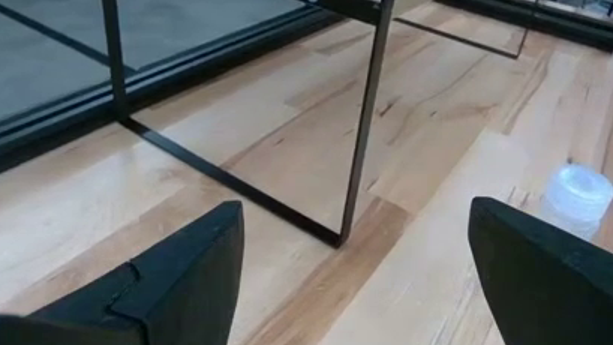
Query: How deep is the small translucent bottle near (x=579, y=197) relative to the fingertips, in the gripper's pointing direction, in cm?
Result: 14.0 centimetres
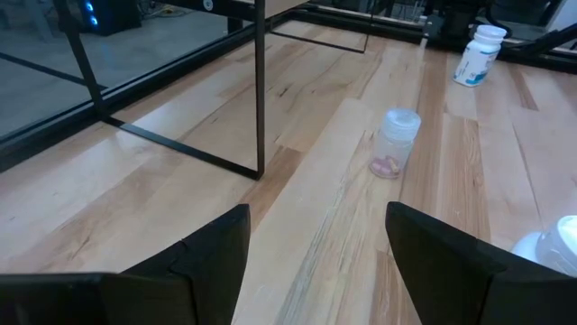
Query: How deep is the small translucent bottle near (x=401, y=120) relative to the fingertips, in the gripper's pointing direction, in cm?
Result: 16.1 centimetres
